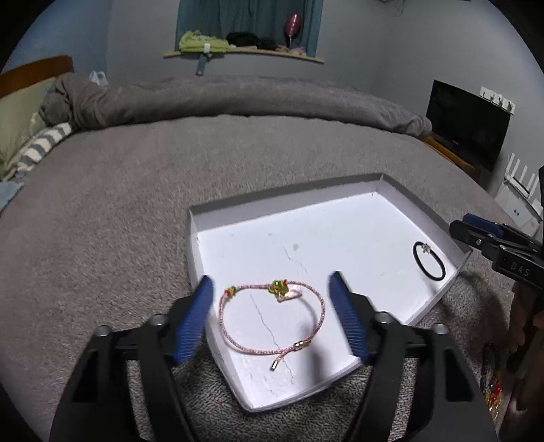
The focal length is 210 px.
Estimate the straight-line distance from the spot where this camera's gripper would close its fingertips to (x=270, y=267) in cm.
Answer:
6.0

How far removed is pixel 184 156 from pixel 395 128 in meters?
0.810

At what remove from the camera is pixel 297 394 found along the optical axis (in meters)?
0.102

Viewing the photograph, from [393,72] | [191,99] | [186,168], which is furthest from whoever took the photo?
[393,72]

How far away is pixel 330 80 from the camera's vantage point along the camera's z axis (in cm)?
182.4

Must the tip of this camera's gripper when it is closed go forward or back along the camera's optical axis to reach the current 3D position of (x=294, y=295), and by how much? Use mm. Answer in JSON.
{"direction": "forward", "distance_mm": 36}

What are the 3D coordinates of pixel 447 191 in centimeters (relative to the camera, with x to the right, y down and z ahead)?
(41.4, -7.9, 36.3)

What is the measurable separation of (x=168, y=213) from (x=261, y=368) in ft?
0.655

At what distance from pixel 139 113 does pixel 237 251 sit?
0.633 m

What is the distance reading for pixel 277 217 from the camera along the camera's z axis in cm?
24.4

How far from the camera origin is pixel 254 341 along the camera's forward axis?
135 millimetres

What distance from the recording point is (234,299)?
0.528 feet

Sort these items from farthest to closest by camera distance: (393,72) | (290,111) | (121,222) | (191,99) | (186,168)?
(393,72) > (290,111) > (191,99) > (186,168) > (121,222)

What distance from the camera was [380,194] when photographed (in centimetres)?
30.3

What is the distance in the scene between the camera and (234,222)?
0.228 meters

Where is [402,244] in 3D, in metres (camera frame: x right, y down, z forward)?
(0.162, 0.024, 0.224)

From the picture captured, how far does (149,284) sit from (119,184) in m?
0.216

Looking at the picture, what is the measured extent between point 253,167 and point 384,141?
486 millimetres

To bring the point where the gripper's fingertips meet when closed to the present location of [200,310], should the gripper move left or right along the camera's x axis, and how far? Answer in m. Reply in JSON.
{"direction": "left", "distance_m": 0.035}

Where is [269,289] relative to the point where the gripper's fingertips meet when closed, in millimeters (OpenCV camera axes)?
(-2, 19, 38)

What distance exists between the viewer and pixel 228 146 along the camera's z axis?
400mm

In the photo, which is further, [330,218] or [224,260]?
[330,218]

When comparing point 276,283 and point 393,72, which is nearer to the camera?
point 276,283

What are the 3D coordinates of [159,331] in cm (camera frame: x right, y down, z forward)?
(-4.4, 4.1, 6.6)

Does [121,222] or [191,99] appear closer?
[121,222]

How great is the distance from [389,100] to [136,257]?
249.7 cm

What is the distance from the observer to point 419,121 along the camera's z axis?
27.73 inches
